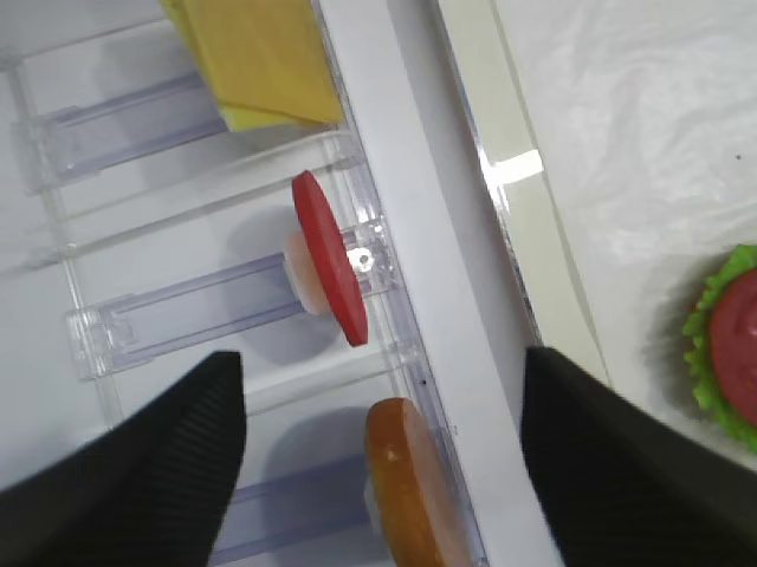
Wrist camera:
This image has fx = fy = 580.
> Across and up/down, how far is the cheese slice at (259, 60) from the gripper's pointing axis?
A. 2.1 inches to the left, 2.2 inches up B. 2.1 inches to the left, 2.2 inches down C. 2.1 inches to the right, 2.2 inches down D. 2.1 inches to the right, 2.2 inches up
A.
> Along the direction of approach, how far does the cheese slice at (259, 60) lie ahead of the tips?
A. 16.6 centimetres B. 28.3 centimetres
A.
